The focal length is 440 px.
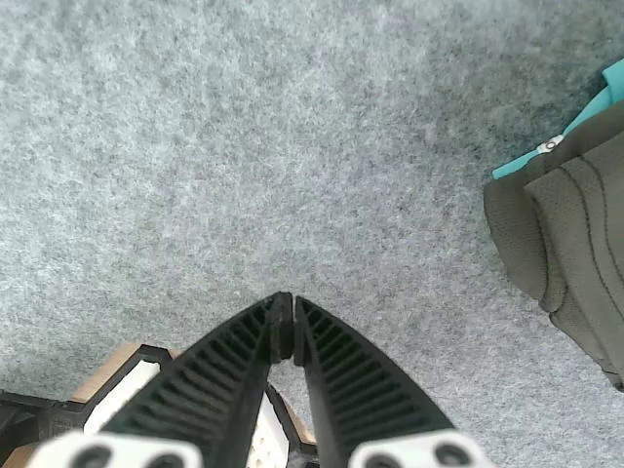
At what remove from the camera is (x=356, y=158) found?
184 mm

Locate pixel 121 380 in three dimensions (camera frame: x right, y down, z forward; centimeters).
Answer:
(-10.6, 7.7, 23.3)

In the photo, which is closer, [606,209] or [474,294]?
[606,209]

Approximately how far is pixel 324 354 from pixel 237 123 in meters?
0.108

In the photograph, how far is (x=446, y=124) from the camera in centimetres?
17.7

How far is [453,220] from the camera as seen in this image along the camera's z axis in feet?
0.640

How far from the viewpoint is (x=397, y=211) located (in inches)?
7.61

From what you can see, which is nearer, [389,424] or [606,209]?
[389,424]

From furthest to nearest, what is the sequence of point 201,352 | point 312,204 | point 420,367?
1. point 420,367
2. point 312,204
3. point 201,352

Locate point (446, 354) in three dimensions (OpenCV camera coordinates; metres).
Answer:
(0.064, 0.062, 0.227)

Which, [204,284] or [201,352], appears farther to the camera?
[204,284]

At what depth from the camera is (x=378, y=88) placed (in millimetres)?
171

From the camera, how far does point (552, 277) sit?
170 millimetres

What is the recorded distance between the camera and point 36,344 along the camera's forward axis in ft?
0.751

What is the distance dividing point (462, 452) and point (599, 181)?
103 millimetres

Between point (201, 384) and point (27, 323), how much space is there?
0.182 meters

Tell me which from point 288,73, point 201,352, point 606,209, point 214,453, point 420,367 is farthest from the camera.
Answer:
point 420,367

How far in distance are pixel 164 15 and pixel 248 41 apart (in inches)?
1.24

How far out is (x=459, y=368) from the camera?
0.231 m

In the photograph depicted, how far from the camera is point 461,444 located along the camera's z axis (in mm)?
76

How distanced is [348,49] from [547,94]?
0.260ft

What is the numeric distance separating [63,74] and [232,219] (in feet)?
0.282

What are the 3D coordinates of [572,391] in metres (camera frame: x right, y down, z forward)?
(0.135, 0.084, 0.236)
